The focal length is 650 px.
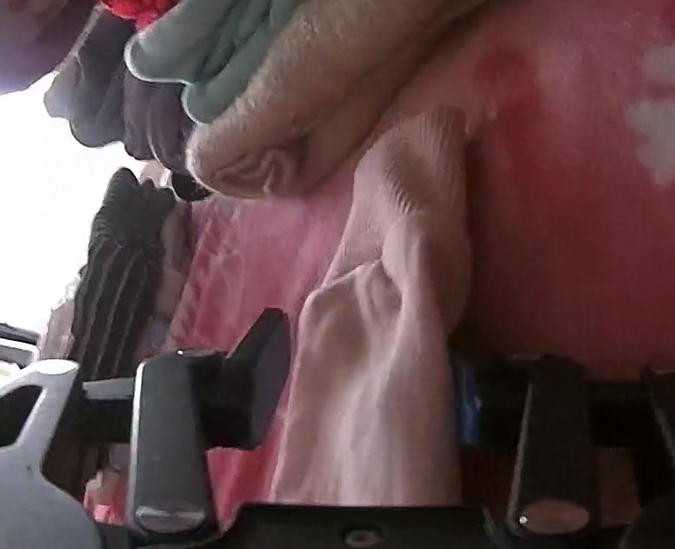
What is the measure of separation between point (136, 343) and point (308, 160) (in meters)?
0.22

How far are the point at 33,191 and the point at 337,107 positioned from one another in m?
3.40

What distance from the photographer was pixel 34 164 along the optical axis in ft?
10.38

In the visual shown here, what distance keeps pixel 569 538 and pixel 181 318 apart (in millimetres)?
310

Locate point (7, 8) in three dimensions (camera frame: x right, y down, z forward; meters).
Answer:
(-0.107, -0.081, 0.175)

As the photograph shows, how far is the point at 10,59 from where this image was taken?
0.19m

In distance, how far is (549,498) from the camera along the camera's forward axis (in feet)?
0.22

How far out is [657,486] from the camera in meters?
0.07

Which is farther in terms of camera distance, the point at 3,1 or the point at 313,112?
the point at 313,112

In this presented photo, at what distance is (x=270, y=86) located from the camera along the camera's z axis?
20.5 cm

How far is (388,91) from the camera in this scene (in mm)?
202

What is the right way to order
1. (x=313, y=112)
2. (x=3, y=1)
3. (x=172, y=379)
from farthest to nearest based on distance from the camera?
(x=313, y=112) → (x=3, y=1) → (x=172, y=379)

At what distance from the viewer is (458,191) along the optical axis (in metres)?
0.14

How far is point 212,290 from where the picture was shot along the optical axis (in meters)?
0.32

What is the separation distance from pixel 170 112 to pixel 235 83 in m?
0.15

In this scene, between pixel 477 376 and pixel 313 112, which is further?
pixel 313 112

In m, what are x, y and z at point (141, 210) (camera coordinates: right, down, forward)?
(-0.136, -0.041, 0.433)

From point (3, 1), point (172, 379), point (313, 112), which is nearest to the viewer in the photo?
point (172, 379)

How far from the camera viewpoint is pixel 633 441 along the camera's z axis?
0.272ft

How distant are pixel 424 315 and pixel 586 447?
0.168ft

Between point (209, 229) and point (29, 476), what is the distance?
0.29 m

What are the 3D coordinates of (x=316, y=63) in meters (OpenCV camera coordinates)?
(-0.007, -0.063, 0.188)
